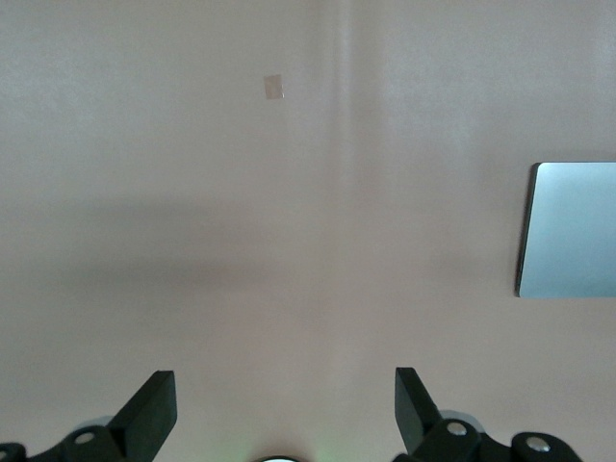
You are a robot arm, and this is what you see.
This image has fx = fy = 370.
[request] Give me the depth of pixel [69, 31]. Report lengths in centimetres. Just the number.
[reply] 47.1
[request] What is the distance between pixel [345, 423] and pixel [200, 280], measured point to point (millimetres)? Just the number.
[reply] 349
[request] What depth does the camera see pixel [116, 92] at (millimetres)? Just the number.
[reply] 491
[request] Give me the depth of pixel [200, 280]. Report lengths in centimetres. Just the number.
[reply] 56.3
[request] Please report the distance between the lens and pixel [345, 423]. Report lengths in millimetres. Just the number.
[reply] 639
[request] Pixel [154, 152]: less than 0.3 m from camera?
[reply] No.
